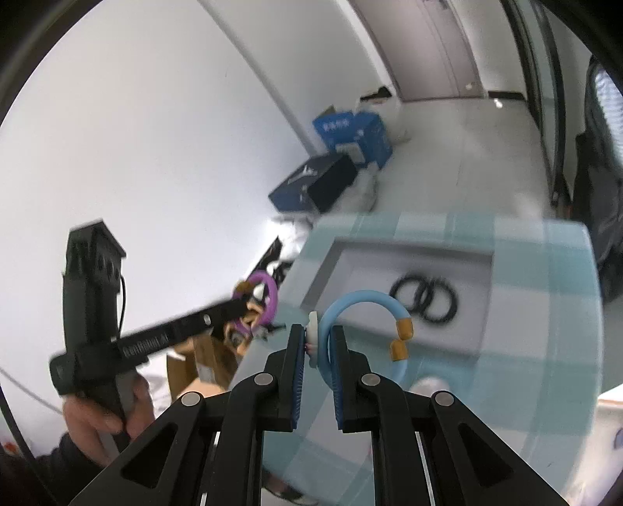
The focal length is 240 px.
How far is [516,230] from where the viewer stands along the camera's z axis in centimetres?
22.5

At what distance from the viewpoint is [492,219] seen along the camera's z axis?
0.252m

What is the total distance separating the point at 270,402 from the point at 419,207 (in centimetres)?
101.3

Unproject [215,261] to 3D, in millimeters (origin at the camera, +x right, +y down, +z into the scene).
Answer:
(-430, -37, 948)

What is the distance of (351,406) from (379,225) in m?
0.313

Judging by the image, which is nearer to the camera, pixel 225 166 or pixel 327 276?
pixel 327 276

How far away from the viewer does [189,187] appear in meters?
0.800

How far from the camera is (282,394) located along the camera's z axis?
7.0 centimetres

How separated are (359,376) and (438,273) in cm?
20.4

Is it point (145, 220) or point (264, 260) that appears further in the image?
point (264, 260)

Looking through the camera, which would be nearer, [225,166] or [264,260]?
[225,166]

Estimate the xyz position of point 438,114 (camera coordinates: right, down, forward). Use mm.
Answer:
(913, -1180, 1365)

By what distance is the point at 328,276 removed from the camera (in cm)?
27.9

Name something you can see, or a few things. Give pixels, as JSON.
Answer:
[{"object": "light-blue bracelet", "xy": [361, 298]}]

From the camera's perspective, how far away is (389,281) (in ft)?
0.925

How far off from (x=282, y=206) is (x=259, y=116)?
1.503ft

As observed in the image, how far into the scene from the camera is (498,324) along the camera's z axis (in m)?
0.188

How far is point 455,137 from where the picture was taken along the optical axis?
1105mm
